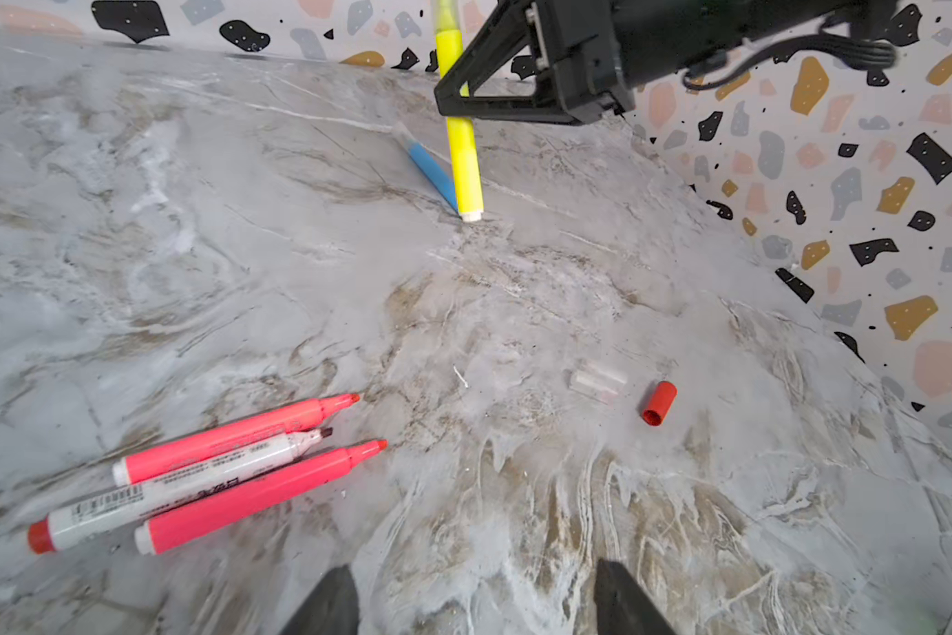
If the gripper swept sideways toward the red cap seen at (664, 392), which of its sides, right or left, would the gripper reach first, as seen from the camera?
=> Left.
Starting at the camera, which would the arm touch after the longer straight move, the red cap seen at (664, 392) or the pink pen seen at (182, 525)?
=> The red cap.
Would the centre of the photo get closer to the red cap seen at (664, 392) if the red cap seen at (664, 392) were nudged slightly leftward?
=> Yes.
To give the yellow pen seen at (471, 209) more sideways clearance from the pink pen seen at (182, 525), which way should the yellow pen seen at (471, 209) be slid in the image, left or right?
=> Right.
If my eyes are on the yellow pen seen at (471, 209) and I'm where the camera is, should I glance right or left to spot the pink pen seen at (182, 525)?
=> Left.
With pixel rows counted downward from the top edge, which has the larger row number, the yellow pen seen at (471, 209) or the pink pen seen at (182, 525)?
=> The pink pen.
